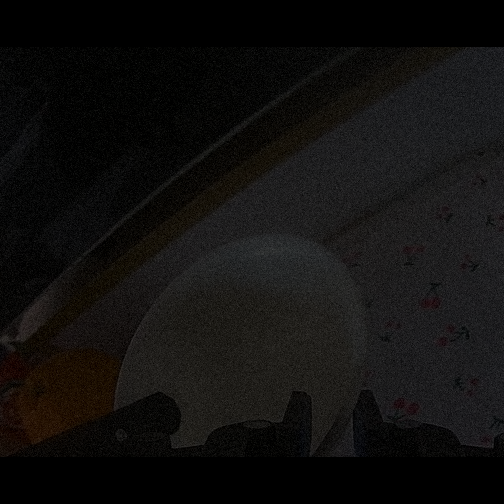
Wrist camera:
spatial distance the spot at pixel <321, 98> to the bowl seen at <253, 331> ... 6.9 inches
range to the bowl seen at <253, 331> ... 7.4 inches
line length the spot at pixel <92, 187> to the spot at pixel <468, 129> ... 9.6 inches
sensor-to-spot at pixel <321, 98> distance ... 11.8 inches
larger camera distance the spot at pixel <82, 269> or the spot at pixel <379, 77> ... the spot at pixel <82, 269>
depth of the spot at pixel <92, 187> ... 10.7 inches
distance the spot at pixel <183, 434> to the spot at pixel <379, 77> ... 9.1 inches
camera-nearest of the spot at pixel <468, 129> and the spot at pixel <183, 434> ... the spot at pixel <183, 434>
